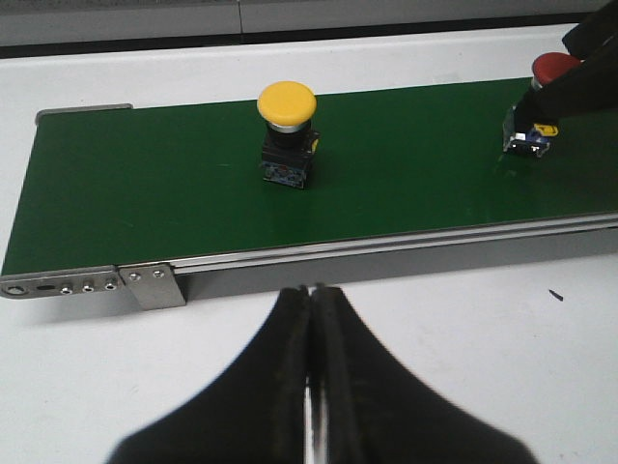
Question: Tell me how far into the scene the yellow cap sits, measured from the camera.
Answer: approx. 29.2 centimeters

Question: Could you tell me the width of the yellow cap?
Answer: approx. 3.6 centimeters

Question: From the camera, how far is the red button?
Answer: approx. 32.5 centimeters

